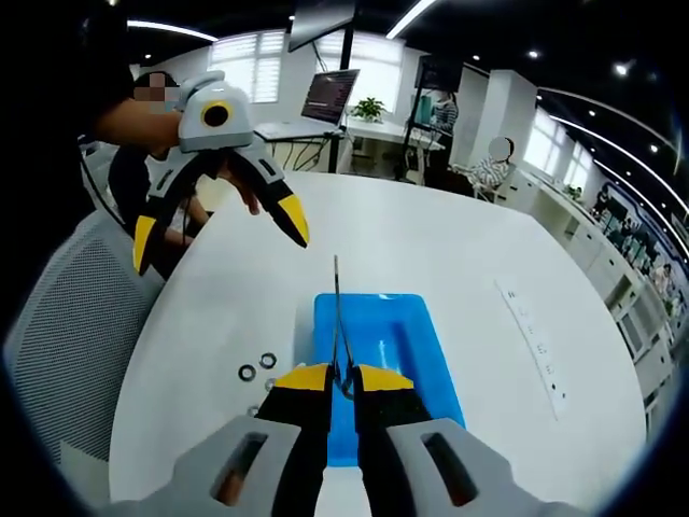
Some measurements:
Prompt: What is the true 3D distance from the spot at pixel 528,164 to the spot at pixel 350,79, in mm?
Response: 5062 millimetres.

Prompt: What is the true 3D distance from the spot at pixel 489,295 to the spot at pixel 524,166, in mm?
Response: 5212 millimetres.

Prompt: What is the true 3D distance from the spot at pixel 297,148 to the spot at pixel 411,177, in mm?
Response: 2034 millimetres.

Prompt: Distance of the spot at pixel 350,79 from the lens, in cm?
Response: 59.4 centimetres.

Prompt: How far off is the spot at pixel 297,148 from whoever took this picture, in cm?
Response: 328.7 centimetres.

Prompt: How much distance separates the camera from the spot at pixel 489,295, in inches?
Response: 13.6 inches.

